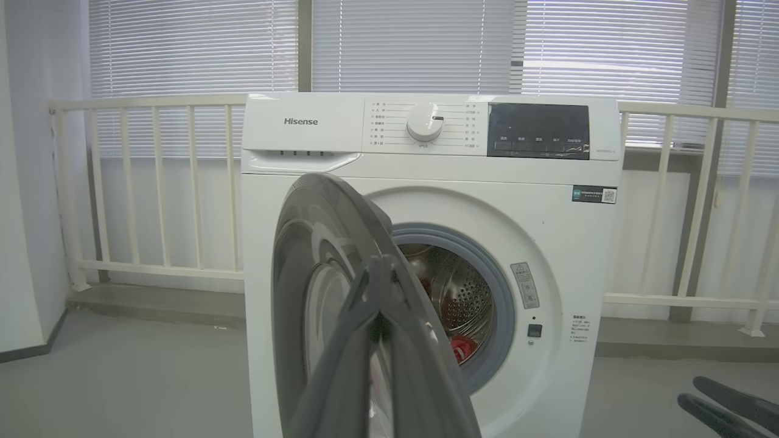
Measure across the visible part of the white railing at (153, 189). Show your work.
Actual span ~ 74.6 cm
Opposite edges: (148, 97), (158, 273)
Span in the image = sqrt((158 - 148)**2 + (273 - 97)**2) = 176 px
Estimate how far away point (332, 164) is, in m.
0.470
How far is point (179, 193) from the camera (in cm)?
123.0
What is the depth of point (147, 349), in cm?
113.2
